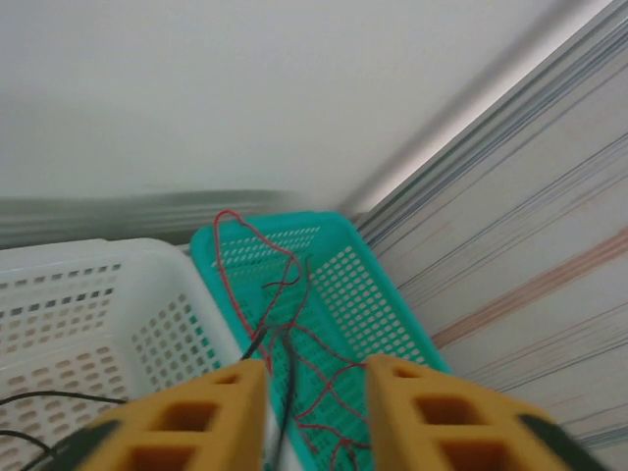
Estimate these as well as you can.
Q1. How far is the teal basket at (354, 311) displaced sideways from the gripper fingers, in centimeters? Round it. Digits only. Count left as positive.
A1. -6

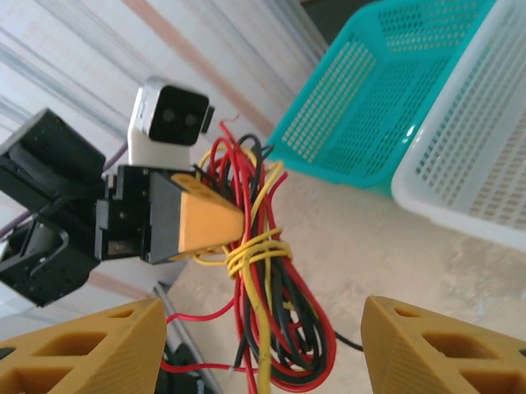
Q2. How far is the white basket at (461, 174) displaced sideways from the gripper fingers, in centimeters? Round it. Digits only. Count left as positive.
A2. -24

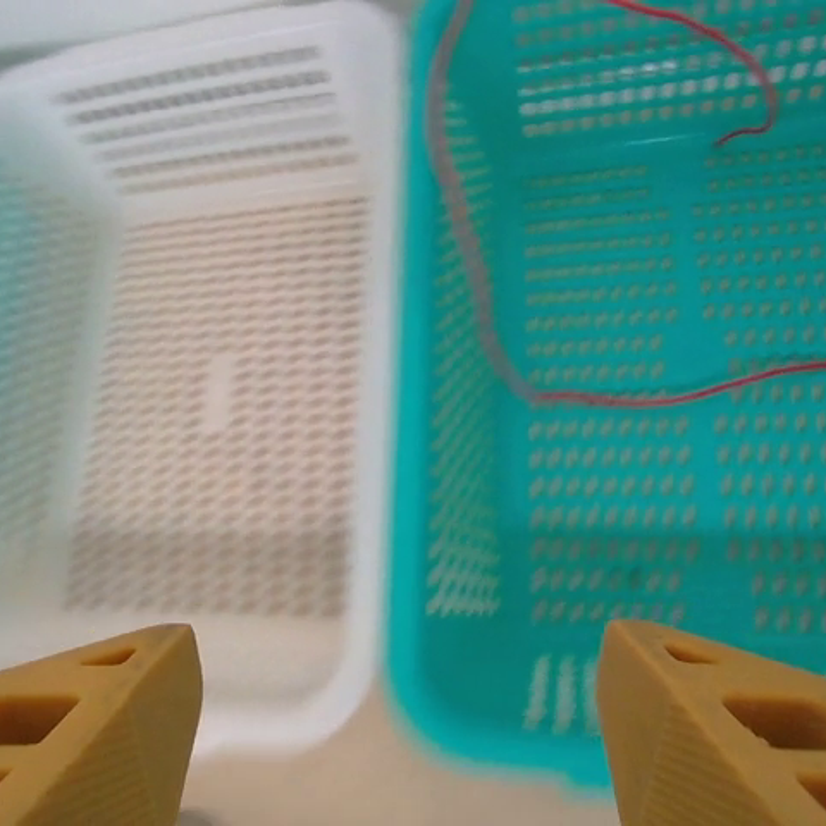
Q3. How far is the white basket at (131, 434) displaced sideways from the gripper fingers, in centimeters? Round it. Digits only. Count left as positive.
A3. 17

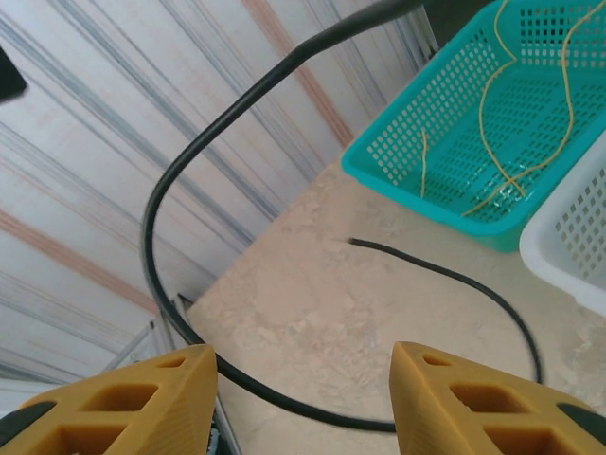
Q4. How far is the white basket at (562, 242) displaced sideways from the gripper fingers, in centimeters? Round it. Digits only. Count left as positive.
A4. -23

